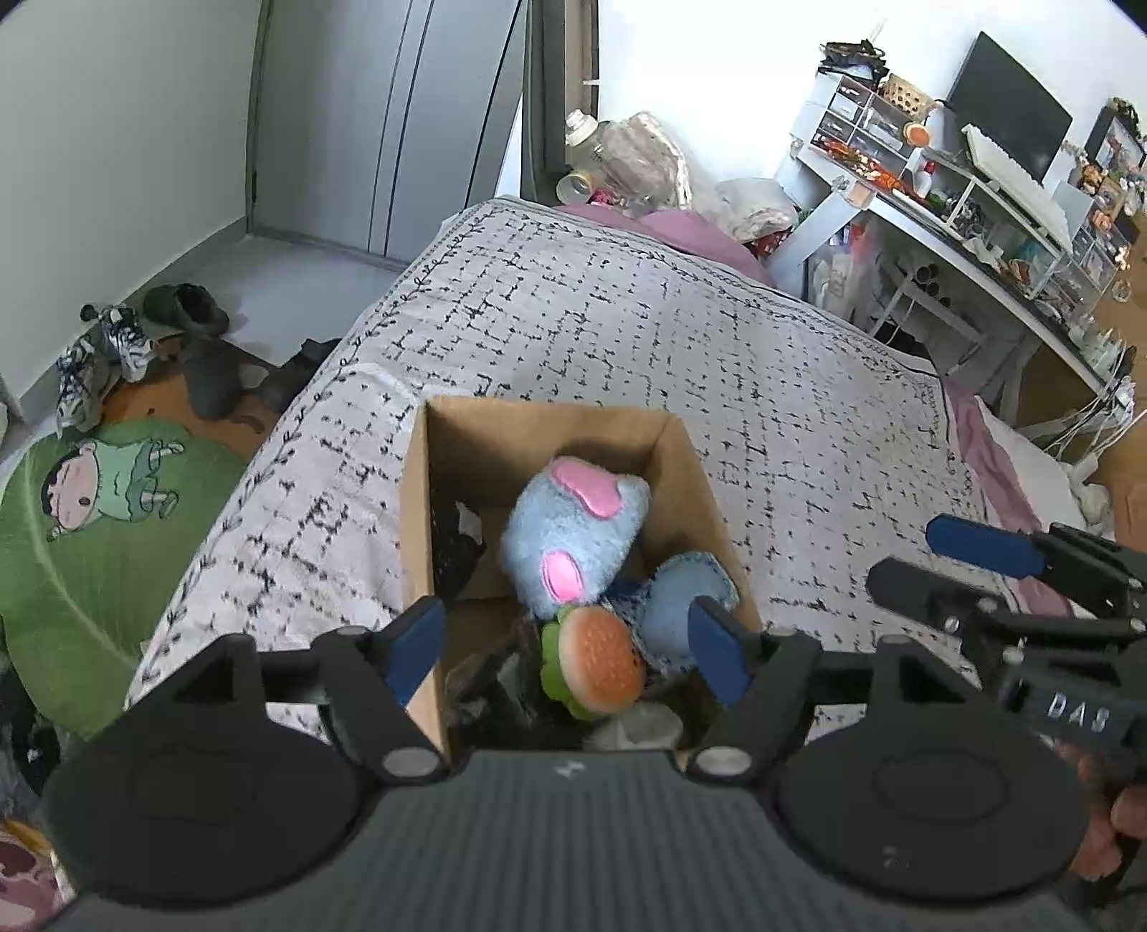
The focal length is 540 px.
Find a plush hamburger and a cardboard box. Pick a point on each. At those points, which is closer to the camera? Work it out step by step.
Plush hamburger: at (591, 664), depth ≈ 24.5 cm
Cardboard box: at (479, 451), depth ≈ 31.8 cm
Depths: 24.5 < 31.8
Answer: plush hamburger
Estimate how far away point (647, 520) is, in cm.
35.2
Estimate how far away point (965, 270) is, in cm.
68.4
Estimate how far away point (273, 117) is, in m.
1.077
